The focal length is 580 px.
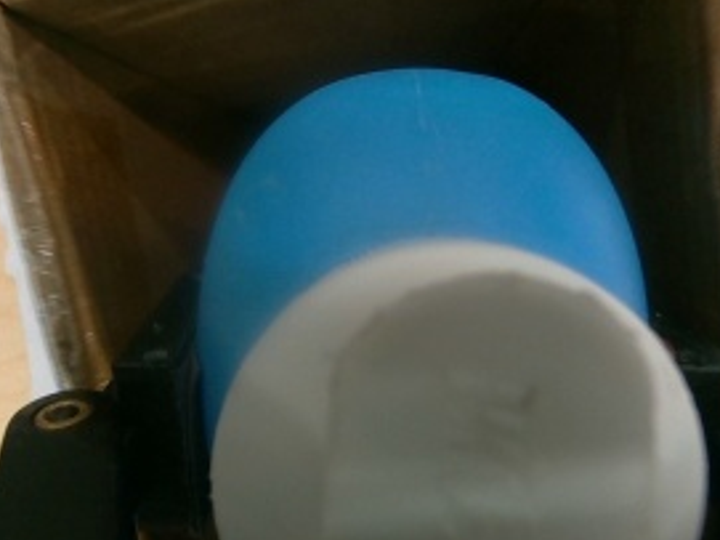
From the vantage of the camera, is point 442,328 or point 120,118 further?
point 120,118

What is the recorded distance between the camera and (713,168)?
0.077m

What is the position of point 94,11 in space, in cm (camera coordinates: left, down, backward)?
(4.0, -3.9, -8.4)

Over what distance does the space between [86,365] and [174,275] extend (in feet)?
0.106

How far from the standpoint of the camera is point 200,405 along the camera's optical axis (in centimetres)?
7.4

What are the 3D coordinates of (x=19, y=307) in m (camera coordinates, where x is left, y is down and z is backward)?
(0.168, 0.018, -0.278)

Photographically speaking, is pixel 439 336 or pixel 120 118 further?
pixel 120 118

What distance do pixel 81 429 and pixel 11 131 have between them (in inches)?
1.73

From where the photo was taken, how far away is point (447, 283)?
56 mm

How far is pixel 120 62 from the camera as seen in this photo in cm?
10.6

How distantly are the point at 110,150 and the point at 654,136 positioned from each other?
8.8 centimetres

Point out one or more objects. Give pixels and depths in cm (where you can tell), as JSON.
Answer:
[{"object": "blue round-bodied plastic bottle", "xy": [415, 224]}, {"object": "white cap", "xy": [458, 416], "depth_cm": 5.5}]

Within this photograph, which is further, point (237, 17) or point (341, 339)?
point (237, 17)

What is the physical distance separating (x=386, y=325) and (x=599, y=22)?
85 millimetres

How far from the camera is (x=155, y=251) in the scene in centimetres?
9.9

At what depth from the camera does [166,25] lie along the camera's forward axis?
0.313 ft

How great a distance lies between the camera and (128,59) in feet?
0.348

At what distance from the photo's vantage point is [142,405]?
0.070 meters
